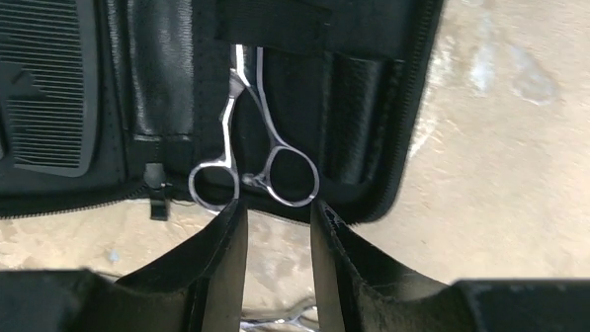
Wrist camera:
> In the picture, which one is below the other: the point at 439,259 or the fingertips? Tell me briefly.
The point at 439,259 appears below the fingertips in the picture.
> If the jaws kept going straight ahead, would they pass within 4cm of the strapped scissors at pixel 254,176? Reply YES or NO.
YES.
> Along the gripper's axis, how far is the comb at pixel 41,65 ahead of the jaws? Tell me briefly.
Approx. 4.7cm.
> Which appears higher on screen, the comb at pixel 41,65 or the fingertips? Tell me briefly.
In the shot, the comb at pixel 41,65 appears higher than the fingertips.
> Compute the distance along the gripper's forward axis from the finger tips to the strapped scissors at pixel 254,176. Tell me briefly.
The strapped scissors at pixel 254,176 are 2.9cm ahead.
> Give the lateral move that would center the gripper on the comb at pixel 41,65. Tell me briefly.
Roughly 9.6cm left for the comb at pixel 41,65.
